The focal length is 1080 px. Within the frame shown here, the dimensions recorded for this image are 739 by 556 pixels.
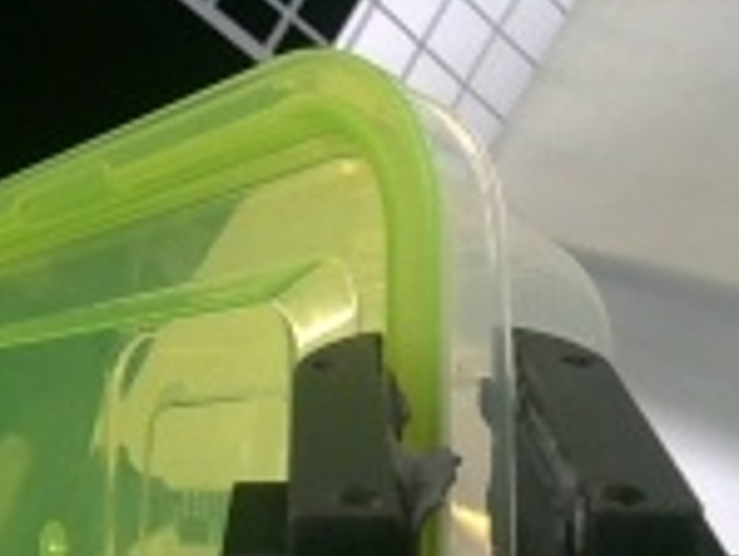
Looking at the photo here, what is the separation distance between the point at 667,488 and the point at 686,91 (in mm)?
302

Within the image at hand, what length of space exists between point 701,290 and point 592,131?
0.079 meters

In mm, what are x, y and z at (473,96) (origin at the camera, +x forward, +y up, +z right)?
(471, 77, 44)

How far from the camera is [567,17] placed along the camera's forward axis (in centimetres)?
43.2

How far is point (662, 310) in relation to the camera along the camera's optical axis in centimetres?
34.0

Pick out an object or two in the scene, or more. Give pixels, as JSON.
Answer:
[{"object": "container", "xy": [151, 439]}]

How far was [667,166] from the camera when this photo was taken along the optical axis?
1.139 ft

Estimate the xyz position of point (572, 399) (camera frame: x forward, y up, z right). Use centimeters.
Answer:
(9.3, -1.1, 1.7)

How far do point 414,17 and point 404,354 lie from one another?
45.5 cm

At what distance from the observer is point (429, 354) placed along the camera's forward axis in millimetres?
108

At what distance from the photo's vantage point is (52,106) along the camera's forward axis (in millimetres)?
1236

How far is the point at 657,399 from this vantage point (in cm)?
32.3

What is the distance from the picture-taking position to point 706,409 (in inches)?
12.18

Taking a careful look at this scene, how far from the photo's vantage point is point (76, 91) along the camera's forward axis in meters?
1.247
